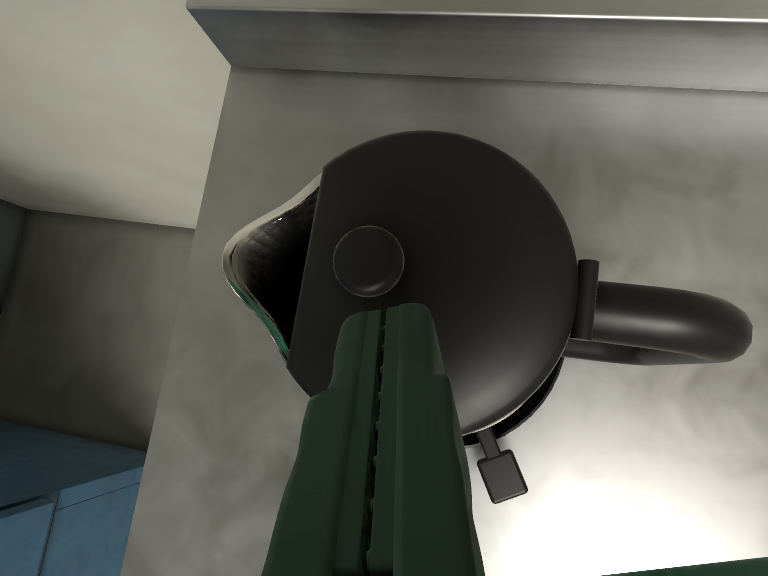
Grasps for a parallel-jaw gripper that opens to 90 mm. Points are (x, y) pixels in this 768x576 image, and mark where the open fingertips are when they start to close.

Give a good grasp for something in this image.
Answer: [[312, 297], [429, 238]]

